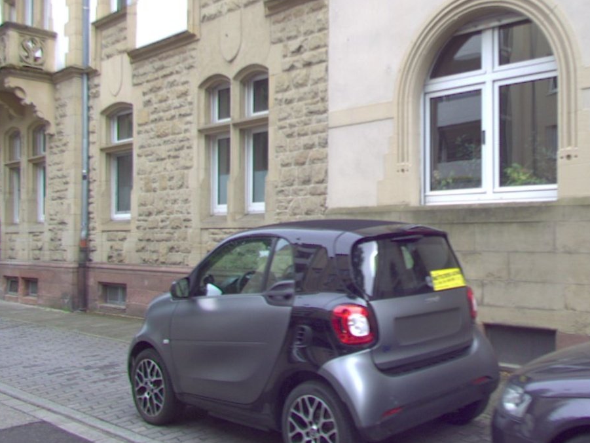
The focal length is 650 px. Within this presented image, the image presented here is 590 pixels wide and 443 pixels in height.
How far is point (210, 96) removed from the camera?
1059 centimetres

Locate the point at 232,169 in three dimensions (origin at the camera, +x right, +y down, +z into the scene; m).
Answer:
(-0.99, -0.83, 10.88)

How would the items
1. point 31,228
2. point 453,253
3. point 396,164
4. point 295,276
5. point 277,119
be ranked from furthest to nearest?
point 31,228 > point 277,119 > point 396,164 > point 453,253 > point 295,276

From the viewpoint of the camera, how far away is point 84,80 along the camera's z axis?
13219 millimetres

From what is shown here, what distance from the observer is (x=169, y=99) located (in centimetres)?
1104

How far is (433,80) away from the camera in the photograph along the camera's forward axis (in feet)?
24.3

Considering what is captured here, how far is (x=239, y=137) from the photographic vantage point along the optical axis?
9.87m

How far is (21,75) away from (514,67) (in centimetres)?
1021

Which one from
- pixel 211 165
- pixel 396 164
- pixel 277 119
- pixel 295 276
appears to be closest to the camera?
pixel 295 276

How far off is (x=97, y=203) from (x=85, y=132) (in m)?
1.40

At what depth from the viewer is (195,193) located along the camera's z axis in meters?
10.5

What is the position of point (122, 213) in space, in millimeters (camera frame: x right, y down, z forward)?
(-3169, -155, 12759)

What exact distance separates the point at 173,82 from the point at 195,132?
101cm

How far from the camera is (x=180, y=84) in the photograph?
1081cm

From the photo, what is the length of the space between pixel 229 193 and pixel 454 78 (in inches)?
174

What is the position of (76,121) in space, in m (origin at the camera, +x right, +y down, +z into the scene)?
(-4.14, -1.87, 13.24)

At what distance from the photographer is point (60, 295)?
43.7 feet

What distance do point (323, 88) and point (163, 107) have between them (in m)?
3.80

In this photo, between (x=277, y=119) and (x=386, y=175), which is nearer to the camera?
(x=386, y=175)

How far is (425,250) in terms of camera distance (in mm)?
4847

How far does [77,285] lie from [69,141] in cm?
270

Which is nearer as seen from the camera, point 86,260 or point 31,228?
point 86,260

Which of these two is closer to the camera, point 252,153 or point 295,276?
point 295,276
